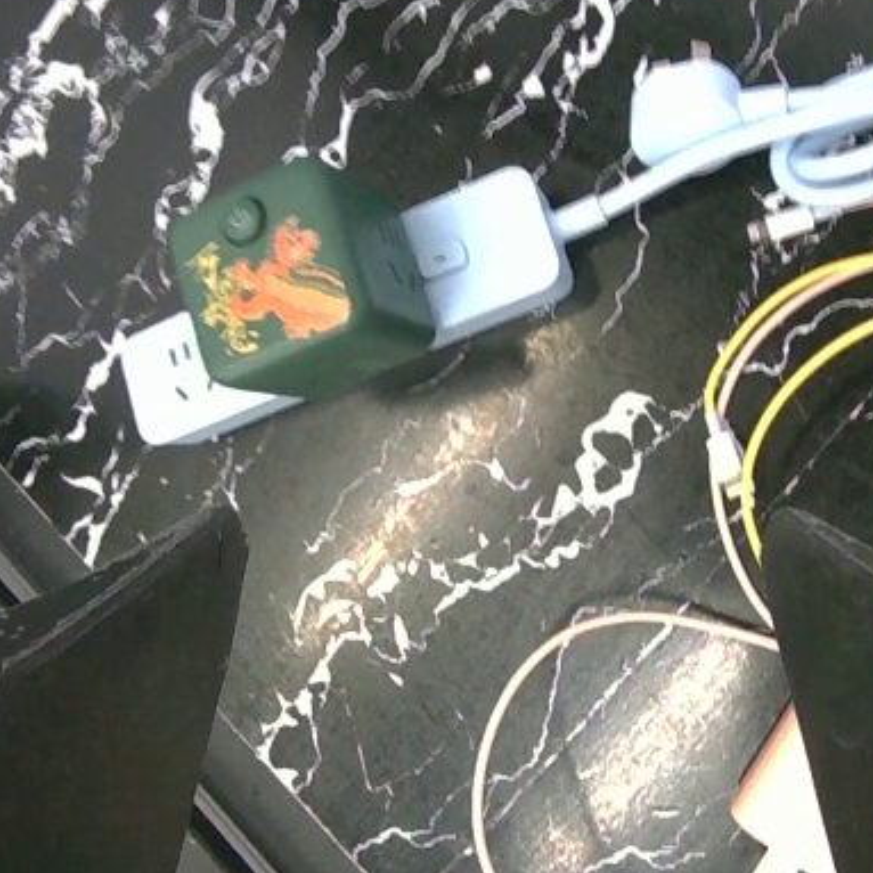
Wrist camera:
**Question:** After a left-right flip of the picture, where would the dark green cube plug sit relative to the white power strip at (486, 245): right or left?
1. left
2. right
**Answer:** 2

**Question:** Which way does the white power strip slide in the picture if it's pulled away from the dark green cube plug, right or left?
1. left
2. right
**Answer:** 2

